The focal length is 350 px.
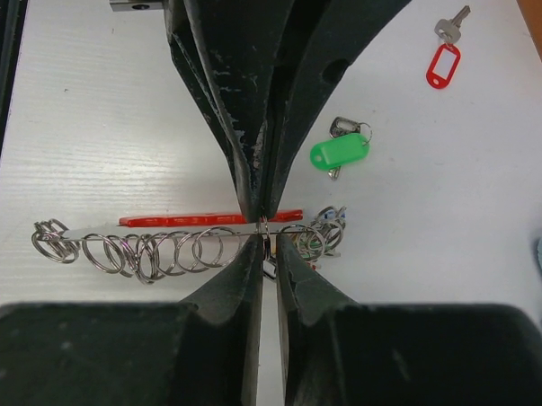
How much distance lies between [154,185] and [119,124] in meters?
0.05

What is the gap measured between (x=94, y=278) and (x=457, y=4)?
0.39 metres

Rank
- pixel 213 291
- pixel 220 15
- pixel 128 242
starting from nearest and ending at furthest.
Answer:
pixel 220 15
pixel 213 291
pixel 128 242

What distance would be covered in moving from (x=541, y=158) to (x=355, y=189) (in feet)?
0.61

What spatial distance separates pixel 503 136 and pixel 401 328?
1.133ft

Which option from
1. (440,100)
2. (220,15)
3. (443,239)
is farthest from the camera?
(440,100)

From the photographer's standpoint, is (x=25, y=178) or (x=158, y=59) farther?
(x=158, y=59)

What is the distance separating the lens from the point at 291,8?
74mm

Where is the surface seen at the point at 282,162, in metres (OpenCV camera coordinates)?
(0.004, -0.014, 0.122)

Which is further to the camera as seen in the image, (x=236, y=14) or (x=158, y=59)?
(x=158, y=59)

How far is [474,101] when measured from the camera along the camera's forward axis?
1.018 ft

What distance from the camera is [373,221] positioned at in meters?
0.27

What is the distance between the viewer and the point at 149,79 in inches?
10.08

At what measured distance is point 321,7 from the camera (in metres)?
0.07

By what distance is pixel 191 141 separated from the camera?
0.25 metres

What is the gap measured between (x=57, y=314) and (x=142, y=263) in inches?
7.84

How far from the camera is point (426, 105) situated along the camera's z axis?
0.30 m

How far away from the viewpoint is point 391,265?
0.26m

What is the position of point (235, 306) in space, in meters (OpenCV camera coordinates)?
(-0.008, 0.022, 0.075)

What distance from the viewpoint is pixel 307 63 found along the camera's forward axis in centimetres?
8.7

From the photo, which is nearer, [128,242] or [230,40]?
[230,40]

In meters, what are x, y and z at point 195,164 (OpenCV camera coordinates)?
(-0.054, -0.027, 0.250)
